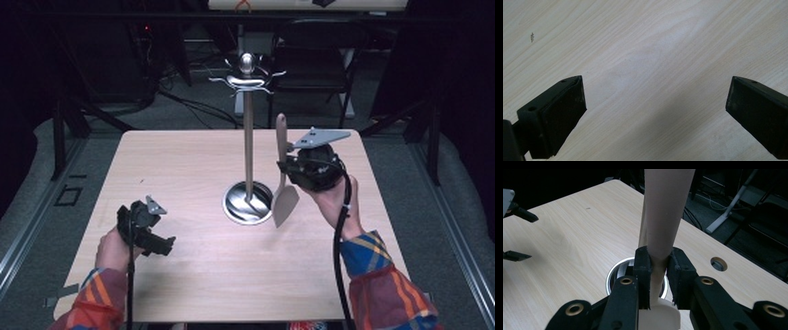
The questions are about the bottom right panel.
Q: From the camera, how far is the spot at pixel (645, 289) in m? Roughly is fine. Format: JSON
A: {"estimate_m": 0.08}
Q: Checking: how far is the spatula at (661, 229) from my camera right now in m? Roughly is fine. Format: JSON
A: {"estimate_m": 0.07}
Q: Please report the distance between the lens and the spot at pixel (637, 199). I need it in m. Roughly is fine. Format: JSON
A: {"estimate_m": 0.61}
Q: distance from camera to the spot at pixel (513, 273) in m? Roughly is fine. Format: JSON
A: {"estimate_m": 0.35}
